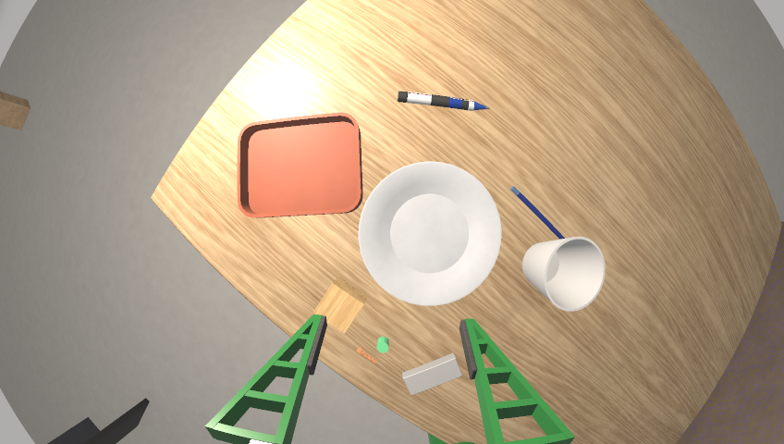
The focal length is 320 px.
jaws-to-bolt translation: left by 2 in, down by 9 in, forward by 8 in
gripper tip distance to the cap: 11 in
gripper lateral delta to the tray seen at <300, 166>: left by 5 in
in-plane offset from the gripper axis to the block seen at <432, 374>: right by 2 in, down by 10 in
